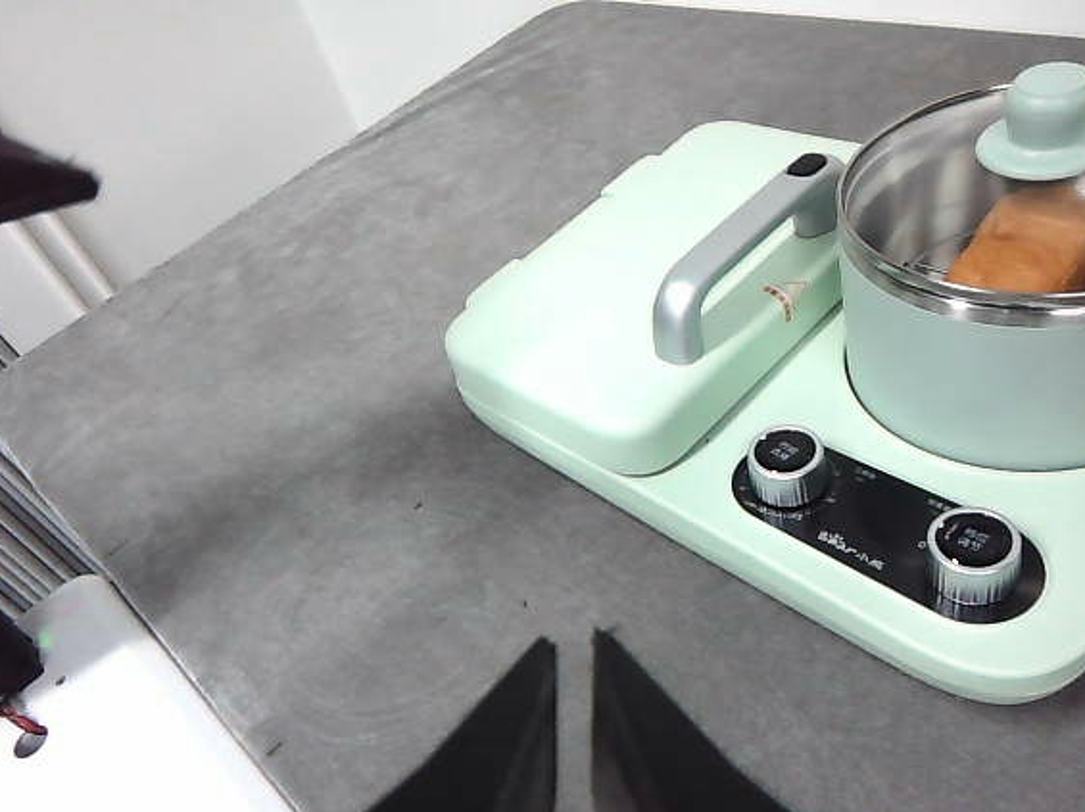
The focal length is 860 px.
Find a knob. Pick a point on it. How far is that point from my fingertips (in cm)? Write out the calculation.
Where the fingertips would meet: pixel (577, 665), depth ≈ 12.3 cm
Knob: pixel (970, 542), depth ≈ 32.8 cm
Ahead = object depth − fingertip depth = 32.8 − 12.3 = 20.5 cm
Right of the fingertips ≈ 15.0 cm
Down from the fingertips ≈ 0.2 cm
Distance = √(ahead² + right² + down²) = √(20.5² + 15.0² + 0.2²) = 25.4 cm
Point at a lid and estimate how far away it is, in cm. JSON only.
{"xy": [915, 196], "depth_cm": 38.4}
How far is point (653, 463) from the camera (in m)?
0.412
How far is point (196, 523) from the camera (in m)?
0.566
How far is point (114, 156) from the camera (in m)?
1.234
